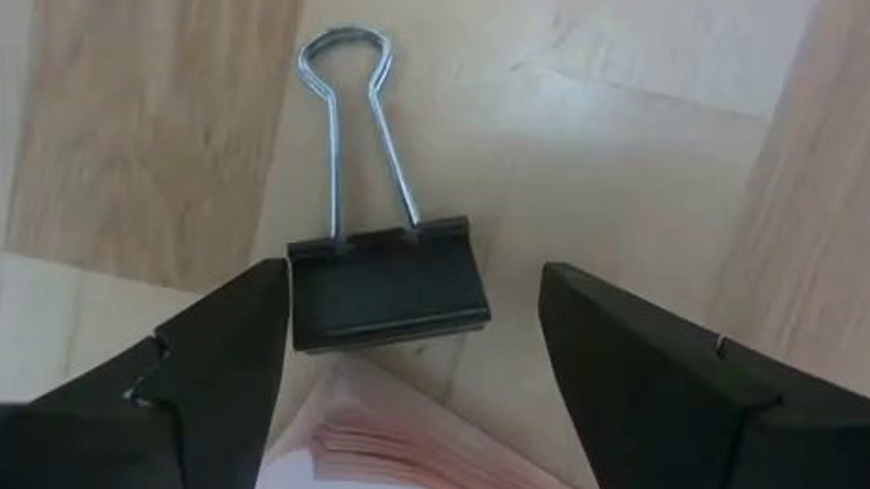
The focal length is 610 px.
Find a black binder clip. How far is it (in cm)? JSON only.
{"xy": [387, 284], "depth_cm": 10.9}
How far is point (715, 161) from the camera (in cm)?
11.0
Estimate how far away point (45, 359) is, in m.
0.12
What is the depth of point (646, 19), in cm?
10.5
